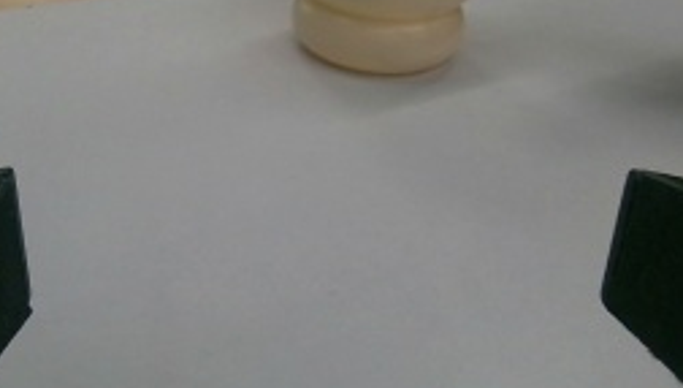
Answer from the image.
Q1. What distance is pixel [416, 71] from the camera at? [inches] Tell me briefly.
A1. 13.7 inches or so.

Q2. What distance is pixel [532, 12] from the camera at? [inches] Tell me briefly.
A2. 18.1 inches or so.

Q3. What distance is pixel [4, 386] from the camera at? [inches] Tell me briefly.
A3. 6.2 inches or so.

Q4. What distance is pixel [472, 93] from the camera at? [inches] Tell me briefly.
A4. 13.5 inches or so.

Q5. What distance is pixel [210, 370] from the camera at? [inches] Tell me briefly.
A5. 6.9 inches or so.

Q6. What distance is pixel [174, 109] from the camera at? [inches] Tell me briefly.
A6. 11.4 inches or so.

